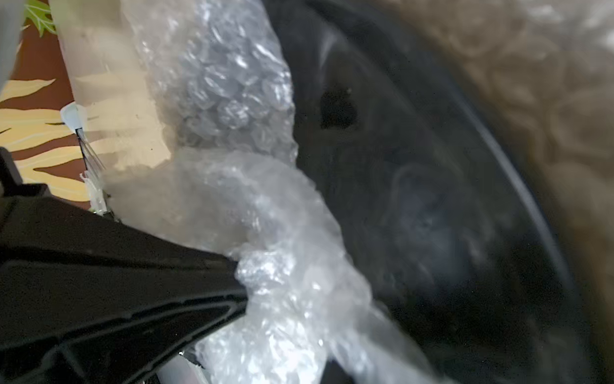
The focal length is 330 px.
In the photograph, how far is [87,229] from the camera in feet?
0.39

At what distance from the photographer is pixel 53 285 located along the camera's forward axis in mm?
104

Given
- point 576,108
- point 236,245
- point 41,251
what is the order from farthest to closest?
point 236,245 > point 41,251 > point 576,108

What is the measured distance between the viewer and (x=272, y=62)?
9.1 cm

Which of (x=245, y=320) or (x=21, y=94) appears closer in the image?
(x=245, y=320)

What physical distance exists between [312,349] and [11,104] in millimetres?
638

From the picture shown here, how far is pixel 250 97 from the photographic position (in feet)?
0.34

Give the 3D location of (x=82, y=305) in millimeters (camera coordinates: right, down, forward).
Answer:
(-60, 28, 104)

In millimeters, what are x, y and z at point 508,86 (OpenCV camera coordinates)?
(34, -17, 51)

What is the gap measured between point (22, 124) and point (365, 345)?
2.200ft

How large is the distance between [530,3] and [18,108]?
0.69m

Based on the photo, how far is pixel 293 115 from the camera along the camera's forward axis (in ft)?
0.31

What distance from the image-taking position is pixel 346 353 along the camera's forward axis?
0.08 meters

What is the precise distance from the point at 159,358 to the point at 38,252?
0.175 feet

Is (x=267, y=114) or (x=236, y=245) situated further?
(x=236, y=245)

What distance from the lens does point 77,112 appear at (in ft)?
1.80

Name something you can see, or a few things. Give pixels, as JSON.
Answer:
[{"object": "black plate", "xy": [418, 196]}]

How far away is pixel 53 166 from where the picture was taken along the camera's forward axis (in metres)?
0.61
